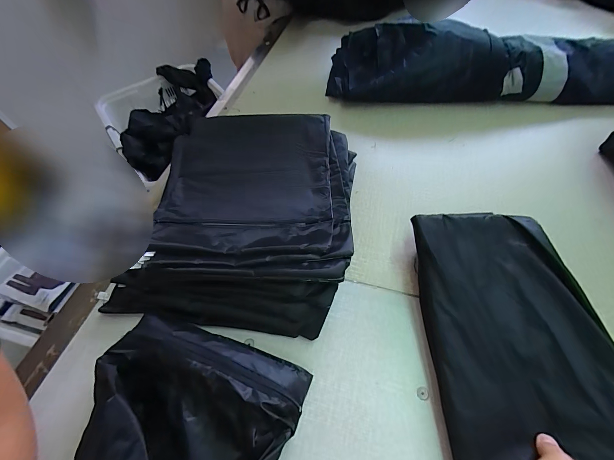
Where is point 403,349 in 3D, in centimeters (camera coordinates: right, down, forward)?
(12.2, 15.3, 35.2)

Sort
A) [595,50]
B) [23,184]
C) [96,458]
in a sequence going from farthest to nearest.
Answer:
[23,184], [595,50], [96,458]

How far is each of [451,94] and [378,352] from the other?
0.56 meters

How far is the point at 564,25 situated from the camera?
96.7 cm

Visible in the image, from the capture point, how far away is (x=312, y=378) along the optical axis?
0.33 meters

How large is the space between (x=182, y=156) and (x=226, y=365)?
41.4 cm

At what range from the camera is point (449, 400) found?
0.981 feet

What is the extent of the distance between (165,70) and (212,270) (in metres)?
1.59

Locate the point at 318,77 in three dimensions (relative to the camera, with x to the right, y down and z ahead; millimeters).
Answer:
(28, -379, 685)

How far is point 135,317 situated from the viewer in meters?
0.39

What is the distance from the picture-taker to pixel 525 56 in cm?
55.8

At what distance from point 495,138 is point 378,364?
0.48 meters

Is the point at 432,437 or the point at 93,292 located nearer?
the point at 432,437

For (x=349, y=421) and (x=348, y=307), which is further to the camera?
(x=348, y=307)

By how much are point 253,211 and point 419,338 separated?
0.31m

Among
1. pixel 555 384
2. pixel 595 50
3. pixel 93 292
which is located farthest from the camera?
pixel 595 50

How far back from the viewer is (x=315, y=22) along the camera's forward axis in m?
0.86

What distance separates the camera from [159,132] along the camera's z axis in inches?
48.75

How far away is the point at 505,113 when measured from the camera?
59.9 cm

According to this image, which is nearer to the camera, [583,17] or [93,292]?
[93,292]

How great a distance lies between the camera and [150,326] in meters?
0.34

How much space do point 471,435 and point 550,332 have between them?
0.490ft

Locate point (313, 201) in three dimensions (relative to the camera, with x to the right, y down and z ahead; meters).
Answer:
(0.011, -0.047, 0.457)
